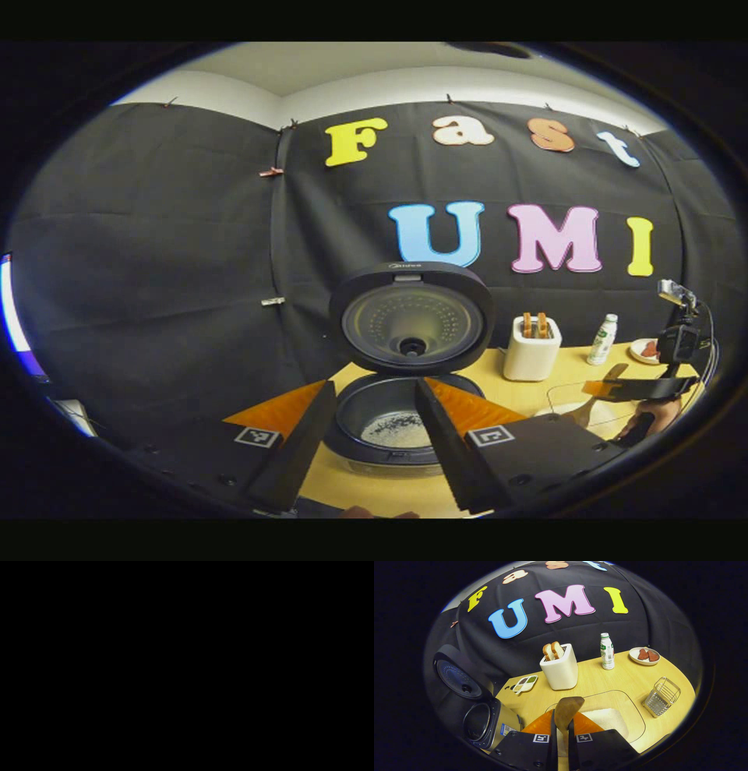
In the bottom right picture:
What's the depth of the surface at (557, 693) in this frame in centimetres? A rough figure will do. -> about 42 cm
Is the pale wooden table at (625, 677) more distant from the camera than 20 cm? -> yes
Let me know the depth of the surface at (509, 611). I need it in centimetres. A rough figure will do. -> about 48 cm
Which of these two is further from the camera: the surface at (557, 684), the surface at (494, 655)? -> the surface at (494, 655)
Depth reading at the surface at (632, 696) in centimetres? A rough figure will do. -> about 26 cm
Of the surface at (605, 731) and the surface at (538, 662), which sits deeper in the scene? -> the surface at (538, 662)
